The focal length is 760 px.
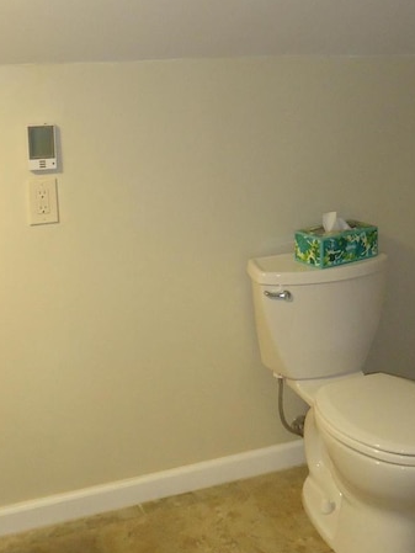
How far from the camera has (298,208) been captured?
95.0 inches

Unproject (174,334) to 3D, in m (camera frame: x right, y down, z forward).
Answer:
(-0.10, 0.18, 2.39)

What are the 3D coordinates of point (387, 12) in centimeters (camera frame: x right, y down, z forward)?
(53, -77, 214)

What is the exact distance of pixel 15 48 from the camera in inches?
75.2

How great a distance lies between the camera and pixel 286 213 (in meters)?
2.40

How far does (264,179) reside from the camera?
2.34 metres

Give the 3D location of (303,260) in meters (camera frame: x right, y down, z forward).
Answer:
(0.29, -0.05, 2.32)

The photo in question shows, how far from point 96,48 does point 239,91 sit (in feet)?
1.52

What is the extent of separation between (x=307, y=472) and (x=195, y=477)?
1.28 ft

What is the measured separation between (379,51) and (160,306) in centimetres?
106

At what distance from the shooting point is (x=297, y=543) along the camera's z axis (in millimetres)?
2306

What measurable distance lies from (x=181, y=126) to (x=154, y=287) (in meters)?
0.50

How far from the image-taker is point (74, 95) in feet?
6.74

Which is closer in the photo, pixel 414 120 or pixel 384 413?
pixel 384 413

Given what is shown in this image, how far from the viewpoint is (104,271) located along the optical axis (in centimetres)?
224

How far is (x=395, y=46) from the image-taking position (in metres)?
2.33

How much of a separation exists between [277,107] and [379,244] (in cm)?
61

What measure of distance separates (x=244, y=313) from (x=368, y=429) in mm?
592

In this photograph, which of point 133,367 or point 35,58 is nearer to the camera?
point 35,58

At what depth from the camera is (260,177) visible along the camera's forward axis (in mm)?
2333

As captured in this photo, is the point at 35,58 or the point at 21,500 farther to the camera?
the point at 21,500
